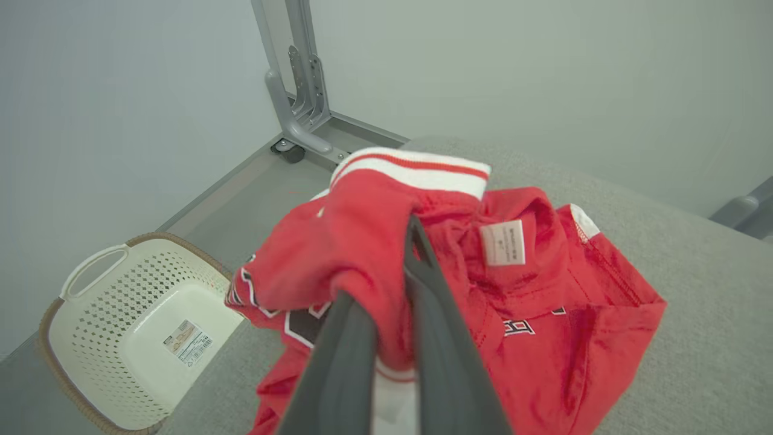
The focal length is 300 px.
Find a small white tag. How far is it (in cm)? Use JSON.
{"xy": [502, 241], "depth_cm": 19.4}
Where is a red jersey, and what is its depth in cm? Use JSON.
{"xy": [543, 313], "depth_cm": 20.4}
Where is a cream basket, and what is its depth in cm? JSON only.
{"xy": [90, 339], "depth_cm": 47.2}
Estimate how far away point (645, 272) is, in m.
0.245
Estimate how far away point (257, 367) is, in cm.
22.0
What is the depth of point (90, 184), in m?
0.470
